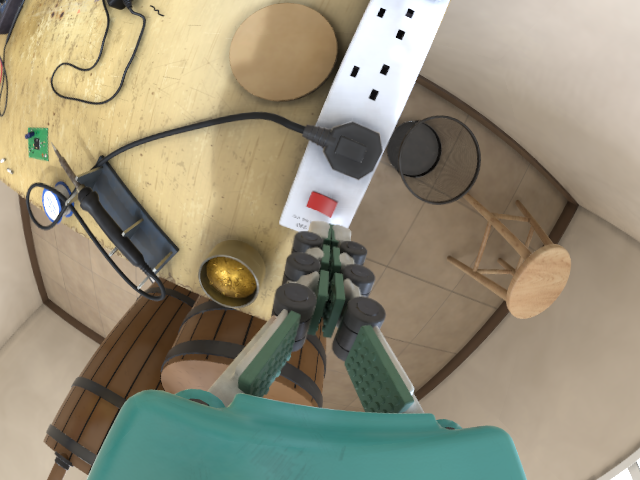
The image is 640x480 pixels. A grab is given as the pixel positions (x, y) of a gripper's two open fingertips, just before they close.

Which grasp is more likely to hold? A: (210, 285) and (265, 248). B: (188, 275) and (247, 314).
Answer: A

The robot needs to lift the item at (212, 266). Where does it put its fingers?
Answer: [[201, 248], [270, 288]]

